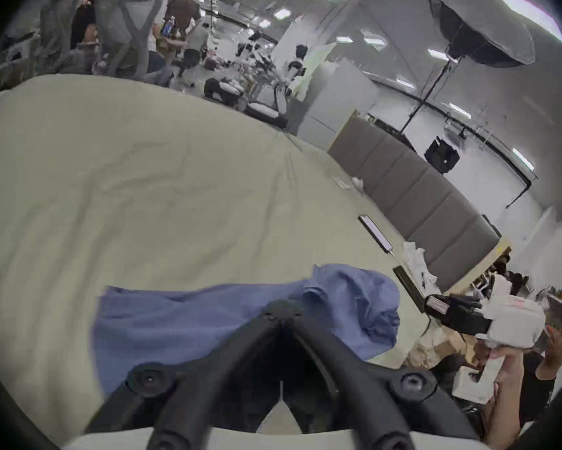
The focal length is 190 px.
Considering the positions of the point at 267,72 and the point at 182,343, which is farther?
the point at 267,72

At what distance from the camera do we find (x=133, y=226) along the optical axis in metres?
0.18

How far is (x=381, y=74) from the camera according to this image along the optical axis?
5.24m

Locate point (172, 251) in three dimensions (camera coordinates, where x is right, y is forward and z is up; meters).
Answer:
(-0.125, 0.197, -0.031)

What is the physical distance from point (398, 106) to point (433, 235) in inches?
293.99

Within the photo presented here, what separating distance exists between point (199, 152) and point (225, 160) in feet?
0.20

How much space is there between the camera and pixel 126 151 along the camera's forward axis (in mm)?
252

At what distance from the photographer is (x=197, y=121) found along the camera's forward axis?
50.1cm

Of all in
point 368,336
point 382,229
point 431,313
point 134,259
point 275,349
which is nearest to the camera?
point 275,349

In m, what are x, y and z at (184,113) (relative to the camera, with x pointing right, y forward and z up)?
(-0.317, 0.502, 0.361)

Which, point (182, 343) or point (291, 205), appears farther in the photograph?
point (291, 205)

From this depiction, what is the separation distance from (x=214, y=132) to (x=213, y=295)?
49.1 centimetres

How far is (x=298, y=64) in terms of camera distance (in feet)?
6.96

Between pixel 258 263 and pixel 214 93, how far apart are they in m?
3.66

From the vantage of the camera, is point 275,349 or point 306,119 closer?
point 275,349

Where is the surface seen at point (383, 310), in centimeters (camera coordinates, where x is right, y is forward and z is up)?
(12.8, 20.0, -10.7)

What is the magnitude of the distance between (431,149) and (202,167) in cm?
564.1

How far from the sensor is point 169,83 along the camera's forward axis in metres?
1.08

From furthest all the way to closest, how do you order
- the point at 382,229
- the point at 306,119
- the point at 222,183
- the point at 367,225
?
the point at 306,119 → the point at 382,229 → the point at 367,225 → the point at 222,183

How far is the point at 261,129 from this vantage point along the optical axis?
80.5cm

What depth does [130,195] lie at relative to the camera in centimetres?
20.7

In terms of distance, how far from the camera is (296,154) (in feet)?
2.55

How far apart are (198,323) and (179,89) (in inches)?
148.54
